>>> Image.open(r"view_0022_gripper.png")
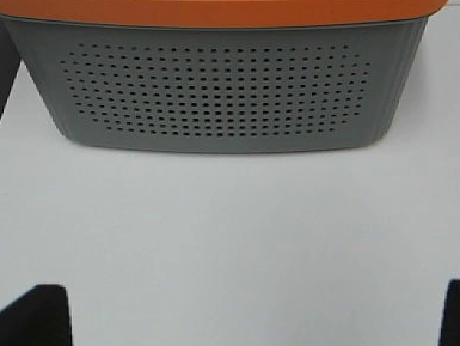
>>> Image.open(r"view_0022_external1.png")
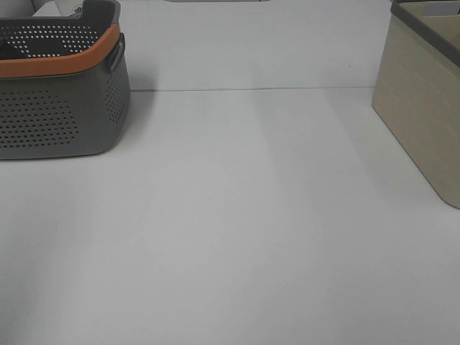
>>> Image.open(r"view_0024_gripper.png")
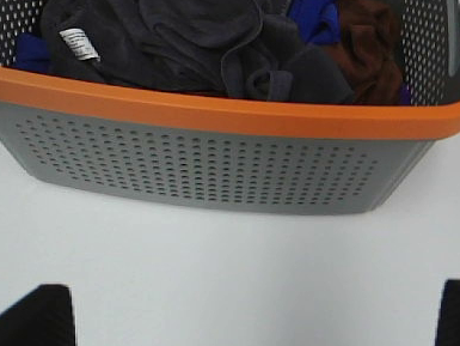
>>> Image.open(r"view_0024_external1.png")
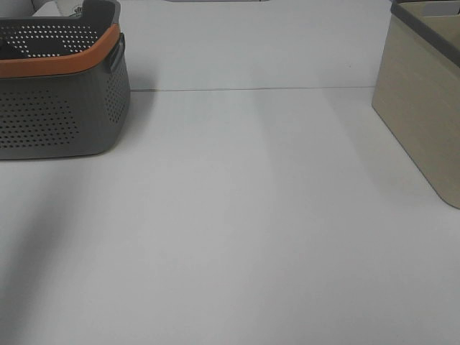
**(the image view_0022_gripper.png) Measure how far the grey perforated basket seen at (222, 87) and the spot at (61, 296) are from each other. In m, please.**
About 0.378 metres, straight-line.

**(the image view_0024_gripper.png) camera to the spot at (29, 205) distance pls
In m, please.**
About 0.516 metres from the camera.

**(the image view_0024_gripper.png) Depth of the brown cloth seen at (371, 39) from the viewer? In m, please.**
The camera is 0.503 metres from the brown cloth seen at (371, 39).

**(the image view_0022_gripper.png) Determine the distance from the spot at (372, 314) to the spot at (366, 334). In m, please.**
~0.018 metres

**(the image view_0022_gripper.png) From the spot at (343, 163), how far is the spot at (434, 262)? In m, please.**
I get 0.124 metres.

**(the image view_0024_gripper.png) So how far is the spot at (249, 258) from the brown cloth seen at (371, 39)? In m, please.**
Close to 0.214 metres.

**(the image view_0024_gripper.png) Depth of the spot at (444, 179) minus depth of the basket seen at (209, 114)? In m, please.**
0.193 metres, approximately.

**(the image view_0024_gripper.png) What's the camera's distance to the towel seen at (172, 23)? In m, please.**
Looks like 0.477 metres.

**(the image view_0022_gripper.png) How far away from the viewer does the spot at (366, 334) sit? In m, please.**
Maybe 0.460 metres.

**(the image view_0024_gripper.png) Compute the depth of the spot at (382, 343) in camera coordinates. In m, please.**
0.470 metres, roughly.

